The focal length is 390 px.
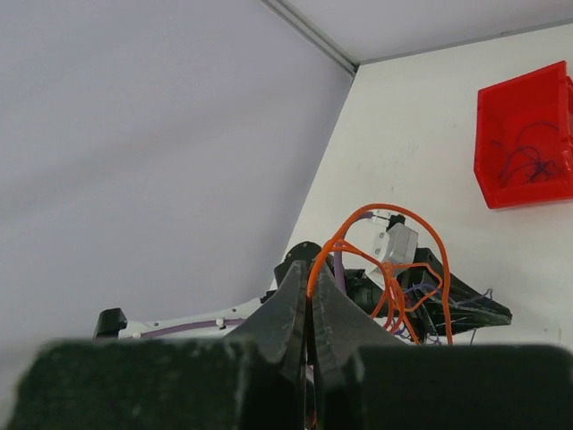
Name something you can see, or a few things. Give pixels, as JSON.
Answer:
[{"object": "red-orange cable", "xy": [434, 239]}]

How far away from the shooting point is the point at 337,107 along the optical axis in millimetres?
1019

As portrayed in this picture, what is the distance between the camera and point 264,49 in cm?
88.8

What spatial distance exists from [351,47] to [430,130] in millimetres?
345

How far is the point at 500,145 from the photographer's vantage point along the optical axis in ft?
1.866

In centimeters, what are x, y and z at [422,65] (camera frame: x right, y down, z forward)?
(29.0, -31.8, 80.4)

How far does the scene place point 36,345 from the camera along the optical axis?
0.747 meters

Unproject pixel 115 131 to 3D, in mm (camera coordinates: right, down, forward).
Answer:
(-323, -159, 756)

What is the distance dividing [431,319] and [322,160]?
61.4 cm

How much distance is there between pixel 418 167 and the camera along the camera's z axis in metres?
0.714

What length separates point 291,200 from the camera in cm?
99.2

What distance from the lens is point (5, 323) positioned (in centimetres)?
71.9

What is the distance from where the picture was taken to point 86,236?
0.761 m

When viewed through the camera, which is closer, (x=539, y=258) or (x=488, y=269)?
(x=539, y=258)

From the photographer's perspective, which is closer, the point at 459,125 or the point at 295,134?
the point at 459,125

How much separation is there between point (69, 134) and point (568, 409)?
2.685 feet

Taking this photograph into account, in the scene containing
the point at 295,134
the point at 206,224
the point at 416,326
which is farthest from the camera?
the point at 295,134

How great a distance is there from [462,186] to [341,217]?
273mm
